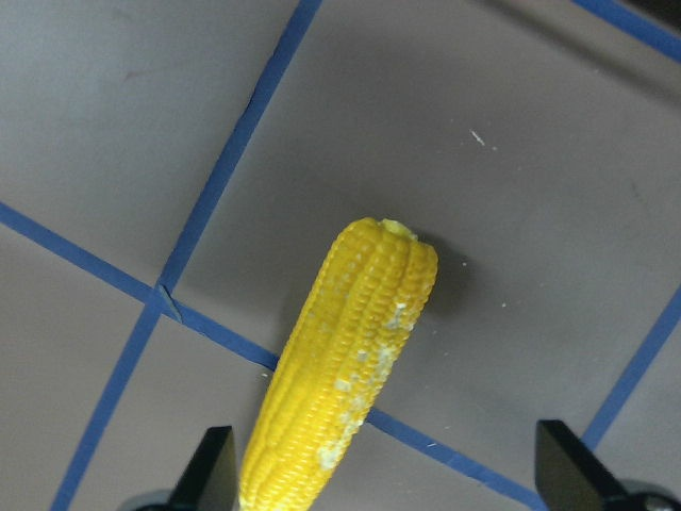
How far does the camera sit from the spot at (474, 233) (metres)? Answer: 0.253 m
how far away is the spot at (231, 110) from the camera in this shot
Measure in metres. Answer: 0.250 m
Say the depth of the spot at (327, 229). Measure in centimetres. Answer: 25.6 cm
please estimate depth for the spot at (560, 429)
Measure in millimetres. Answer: 136 mm
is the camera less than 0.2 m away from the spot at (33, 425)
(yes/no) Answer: no
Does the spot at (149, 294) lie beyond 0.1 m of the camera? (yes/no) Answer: yes
